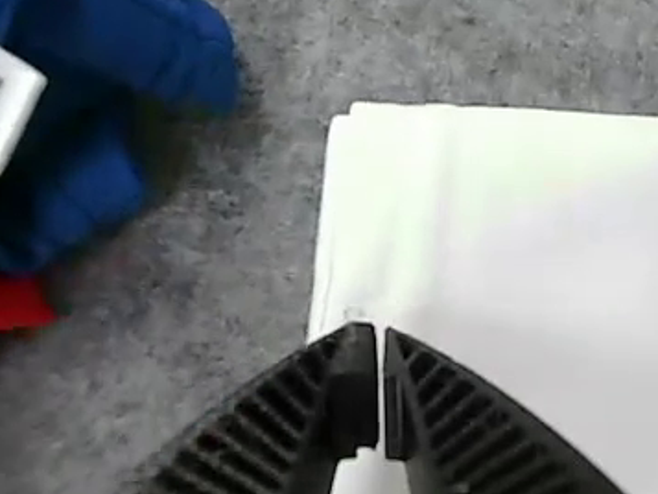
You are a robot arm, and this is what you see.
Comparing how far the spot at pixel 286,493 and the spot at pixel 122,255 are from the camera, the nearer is the spot at pixel 286,493.
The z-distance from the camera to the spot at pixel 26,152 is 14 cm.
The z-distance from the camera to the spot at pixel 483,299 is 15 cm.
